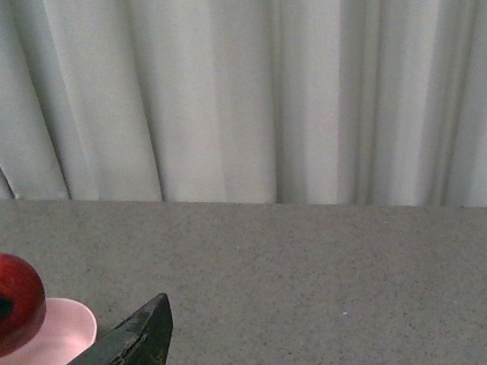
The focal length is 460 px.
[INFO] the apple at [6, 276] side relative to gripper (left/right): left
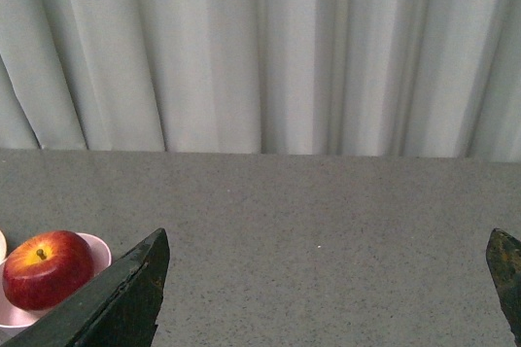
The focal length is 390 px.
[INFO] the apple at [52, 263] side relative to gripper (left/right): left
